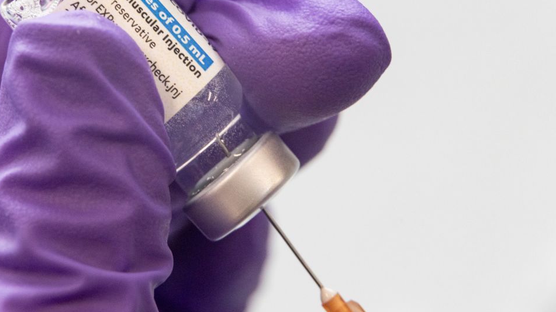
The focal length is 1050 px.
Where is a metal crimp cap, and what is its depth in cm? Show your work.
Pixel: (242, 188)
Edges: (197, 226), (287, 148)
Span in the image = √((287 − 197)² + (226 − 148)²) = 119 px
Actual span ≈ 1.3 cm
Distance = focal length × actual span / span in the image = 1050 × 1.3 / 119 = 11.5 cm
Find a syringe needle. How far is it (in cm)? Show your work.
Pixel: (293, 249)
Edges: (262, 207), (322, 288)
Span in the image = √((322 − 262)² + (288 − 207)²) = 101 px
Actual span ≈ 1.2 cm
Distance = focal length × actual span / span in the image = 1050 × 1.2 / 101 = 12.5 cm
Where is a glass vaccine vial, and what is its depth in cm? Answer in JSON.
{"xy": [177, 73], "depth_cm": 10.9}
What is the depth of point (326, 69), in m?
0.112
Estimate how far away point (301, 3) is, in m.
0.116
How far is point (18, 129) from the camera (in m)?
0.104
